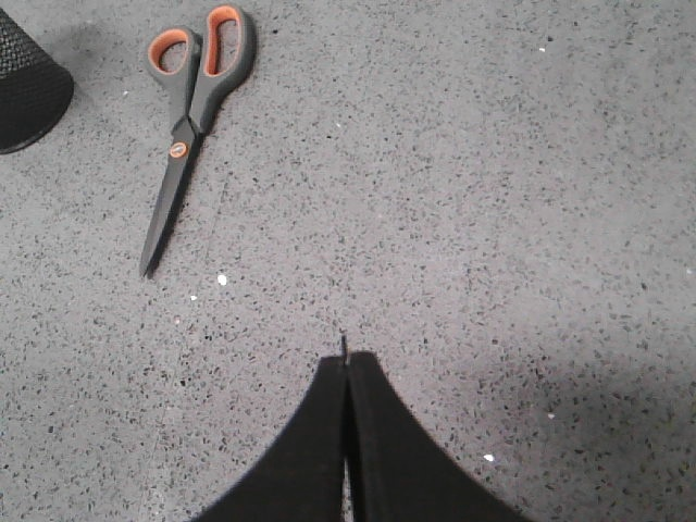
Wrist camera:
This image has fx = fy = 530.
Question: Does pixel (629, 309) appear closer to the camera than pixel (342, 210) in this picture? Answer yes or no.
Answer: yes

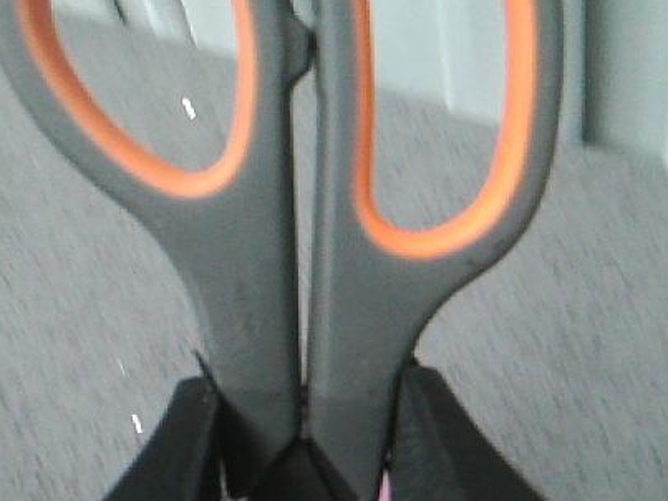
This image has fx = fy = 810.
Question: Does pixel (576, 35) appear closer to the camera than pixel (138, 468) in this picture? Answer yes or no.
Answer: no

